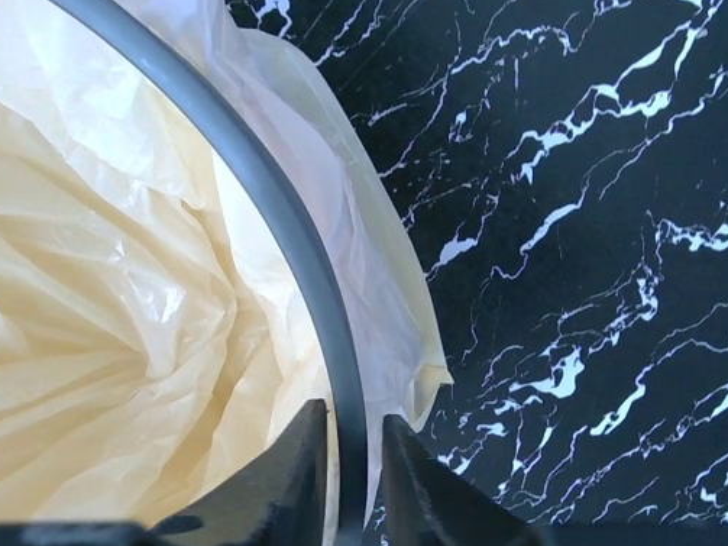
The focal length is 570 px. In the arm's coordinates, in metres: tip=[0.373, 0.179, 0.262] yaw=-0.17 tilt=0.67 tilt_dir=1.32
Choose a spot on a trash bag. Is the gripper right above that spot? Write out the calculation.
Trash bag: pixel (100, 333)
Spot straight below the gripper: (349, 421)
Error right in the image ≈ -0.130 m
Error up in the image ≈ -0.006 m (measured parallel to the ground, though from here the point appears above the landing spot)
Image right, in the arm's axes = (cos(yaw), sin(yaw)) = (cos(-0.17), sin(-0.17)) = (0.986, -0.169)
Image up, in the arm's axes = (-sin(yaw), cos(yaw)) = (0.169, 0.986)
Move = error right × image right + error up × image up = -0.130 × (0.986, -0.169) + (-0.006) × (0.169, 0.986) = (-0.129, 0.016) m
Target = tip + move = (0.373, 0.179) + (-0.129, 0.016) = (0.244, 0.195) m
Distance to move = √((-0.129)² + 0.016²) = 0.130 m
Lined up (within 0.02 m)? 0.130 ≥ 0.02, so no
